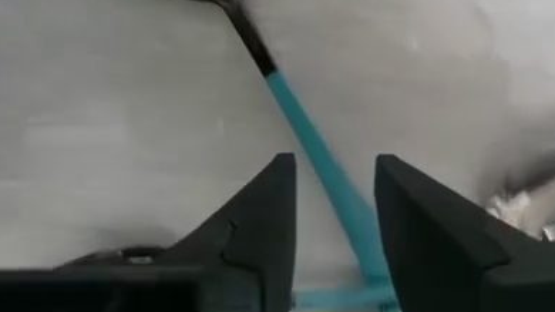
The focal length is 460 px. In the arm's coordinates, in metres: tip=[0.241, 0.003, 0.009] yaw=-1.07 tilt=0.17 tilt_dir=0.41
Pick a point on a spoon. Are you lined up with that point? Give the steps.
Spoon: at (306, 131)
Going straight down, the gripper lands at: (329, 141)
Gap right in the picture ~ -0.007 m
Gap up in the picture ~ 0.004 m
Picture right, in the arm's axes = (cos(yaw), sin(yaw)) = (cos(-1.07), sin(-1.07)) = (0.480, -0.877)
Picture up, in the arm's axes = (-sin(yaw), cos(yaw)) = (0.877, 0.480)
Move = gap right * picture right + gap up * picture up = -0.007 * (0.480, -0.877) + 0.004 * (0.877, 0.480) = (0.000, 0.008) m
New position = tip + move = (0.241, 0.003) + (0.000, 0.008) = (0.241, 0.011) m
Distance to move = sqrt(0.000**2 + 0.008**2) = 0.008 m
Lined up (within 0.02 m)? 0.008 < 0.02, so yes
